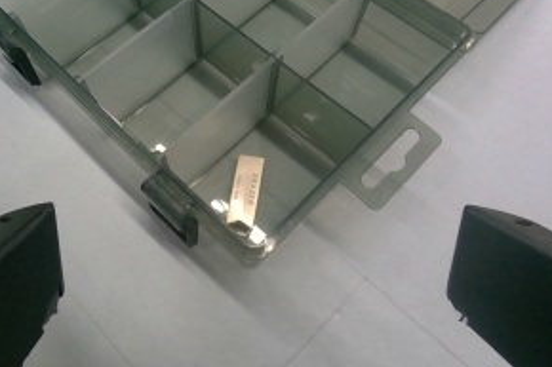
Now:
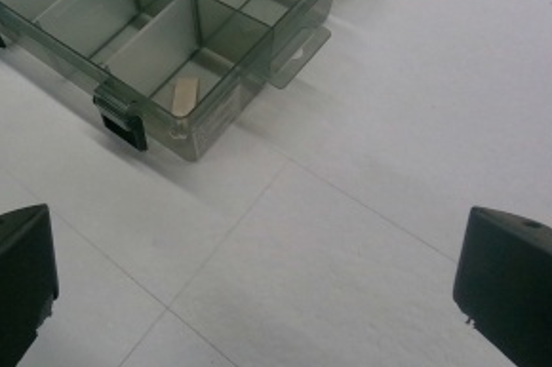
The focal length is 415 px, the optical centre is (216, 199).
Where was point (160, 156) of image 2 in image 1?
[212, 253]
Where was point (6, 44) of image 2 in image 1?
[41, 81]
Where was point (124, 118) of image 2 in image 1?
[179, 221]
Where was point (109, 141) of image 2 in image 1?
[152, 224]
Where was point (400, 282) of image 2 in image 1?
out of view
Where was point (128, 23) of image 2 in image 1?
[185, 71]
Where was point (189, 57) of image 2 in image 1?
[254, 126]
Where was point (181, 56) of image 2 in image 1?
[246, 125]
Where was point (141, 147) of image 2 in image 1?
[191, 243]
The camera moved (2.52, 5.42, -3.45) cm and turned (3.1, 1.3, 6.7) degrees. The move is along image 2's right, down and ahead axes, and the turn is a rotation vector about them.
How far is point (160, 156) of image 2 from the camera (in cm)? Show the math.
Same point in image 1: (212, 253)
Lens distortion: small
Without the rotation = (212, 253) rotated by (-3.1, -1.3, -6.7) degrees = (210, 277)
Shift in y = 277 - 156 = 121 px
Pixels from centre = 277 - 199 = 78 px
Depth = (focal length × move down - pixels from centre × move ahead) / shift = (415 × 5.42 - 78 × (-3.45)) / 121 = (2249.3 - (-269.1)) / 121 = 2518.4 / 121 = 20.8 cm
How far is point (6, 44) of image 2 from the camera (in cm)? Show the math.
Same point in image 1: (41, 81)
Lens distortion: small
Without the rotation = (41, 81) rotated by (-3.1, -1.3, -6.7) degrees = (21, 125)
Shift in y = 125 - 44 = 81 px
Pixels from centre = 125 - 199 = -74 px
Depth = (focal length × move down - pixels from centre × move ahead) / shift = (415 × 5.42 - (-74) × (-3.45)) / 81 = (2249.3 - 255.3) / 81 = 1994 / 81 = 24.6 cm
